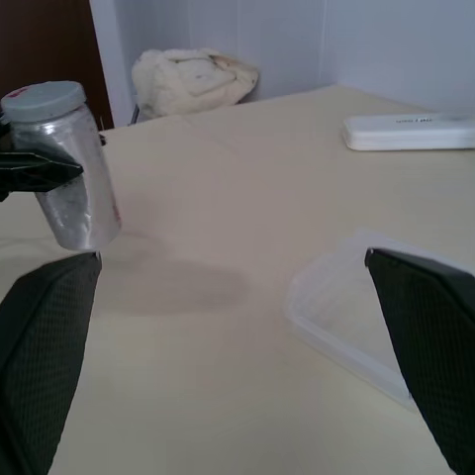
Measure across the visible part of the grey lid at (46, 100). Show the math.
Real size: about 5.3 cm
Edges: (3, 110), (83, 92)
Size in pixels = sqrt((83 - 3)^2 + (110 - 92)^2) = 82 px
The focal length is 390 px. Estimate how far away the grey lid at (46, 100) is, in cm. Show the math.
Depth = focal length * real size / size in pixels = 390 * 5.3 / 82 = 25.2 cm
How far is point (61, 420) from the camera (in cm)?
7.5
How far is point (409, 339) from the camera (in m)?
0.082
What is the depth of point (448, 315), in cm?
6.9
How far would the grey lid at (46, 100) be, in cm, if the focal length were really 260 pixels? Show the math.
Depth = focal length * real size / size in pixels = 260 * 5.3 / 82 = 16.8 cm
